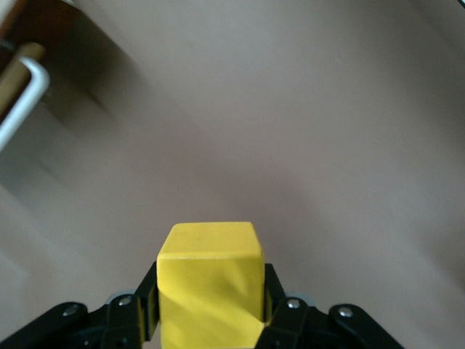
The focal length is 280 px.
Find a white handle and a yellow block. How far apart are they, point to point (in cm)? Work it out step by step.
White handle: at (34, 90), depth ≈ 33.1 cm
Yellow block: at (211, 263), depth ≈ 13.2 cm
Difference in the image plane ≈ 26.8 cm
Depth difference = 33.1 - 13.2 = 19.9 cm
Distance = sqrt(difference in the image plane^2 + depth difference^2) = sqrt(26.8^2 + 19.9^2) = 33.4 cm
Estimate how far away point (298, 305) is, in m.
0.11
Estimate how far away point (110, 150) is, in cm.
49.7
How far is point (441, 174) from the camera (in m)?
0.44
